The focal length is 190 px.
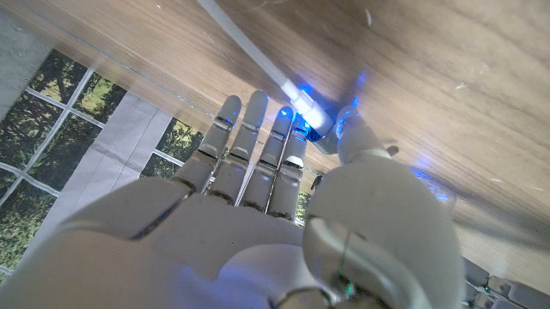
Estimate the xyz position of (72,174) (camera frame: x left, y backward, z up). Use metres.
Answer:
(0.567, -0.529, -0.034)

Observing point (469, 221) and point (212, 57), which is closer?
point (212, 57)

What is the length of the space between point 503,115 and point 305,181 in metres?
0.366

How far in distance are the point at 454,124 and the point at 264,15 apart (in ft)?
0.404

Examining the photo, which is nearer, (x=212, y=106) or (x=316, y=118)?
(x=316, y=118)

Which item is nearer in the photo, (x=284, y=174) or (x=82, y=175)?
(x=284, y=174)

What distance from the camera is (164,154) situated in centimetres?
57.0

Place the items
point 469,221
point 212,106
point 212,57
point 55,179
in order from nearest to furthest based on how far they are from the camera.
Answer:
1. point 212,57
2. point 469,221
3. point 212,106
4. point 55,179

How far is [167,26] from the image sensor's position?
0.163 meters

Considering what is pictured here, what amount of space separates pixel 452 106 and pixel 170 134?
63.6 centimetres

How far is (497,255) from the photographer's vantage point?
269mm

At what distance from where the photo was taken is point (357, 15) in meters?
0.085

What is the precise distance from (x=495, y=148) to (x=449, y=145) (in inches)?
0.79

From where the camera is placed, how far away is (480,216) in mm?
192

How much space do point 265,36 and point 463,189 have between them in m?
0.197

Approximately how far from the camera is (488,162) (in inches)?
4.88

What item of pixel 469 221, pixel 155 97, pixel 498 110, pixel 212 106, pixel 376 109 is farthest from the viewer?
pixel 155 97

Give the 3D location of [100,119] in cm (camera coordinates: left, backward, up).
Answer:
(51.6, -55.8, 11.2)

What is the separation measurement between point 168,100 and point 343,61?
1.357 feet

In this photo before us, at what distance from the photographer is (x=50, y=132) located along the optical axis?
53.8 cm

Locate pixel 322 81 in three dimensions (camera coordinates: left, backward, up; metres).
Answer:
(-0.030, -0.131, 0.051)

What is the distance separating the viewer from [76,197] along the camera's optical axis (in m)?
0.522

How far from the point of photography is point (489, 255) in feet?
0.941
